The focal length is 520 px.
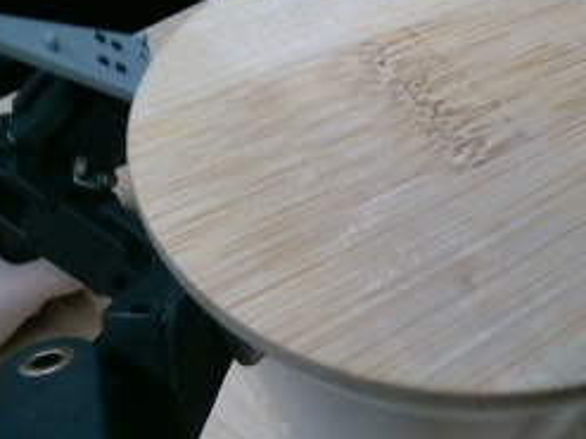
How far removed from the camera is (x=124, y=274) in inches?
8.86

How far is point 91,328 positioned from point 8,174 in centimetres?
10.2

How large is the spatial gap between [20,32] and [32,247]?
9.7 cm

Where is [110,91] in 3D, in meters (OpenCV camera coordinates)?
(-0.070, -0.050, 0.211)

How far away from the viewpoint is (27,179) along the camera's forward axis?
0.718 feet

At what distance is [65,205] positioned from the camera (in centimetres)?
21.6

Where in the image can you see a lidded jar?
(435, 188)

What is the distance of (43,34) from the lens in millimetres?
204

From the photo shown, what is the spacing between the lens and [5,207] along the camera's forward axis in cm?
23.4

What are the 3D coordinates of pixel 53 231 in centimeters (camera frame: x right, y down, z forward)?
(-9.5, 0.5, 22.2)

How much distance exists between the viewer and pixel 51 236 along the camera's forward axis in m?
0.22

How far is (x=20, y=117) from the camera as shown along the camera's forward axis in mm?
221

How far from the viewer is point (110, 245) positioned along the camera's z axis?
22.0cm
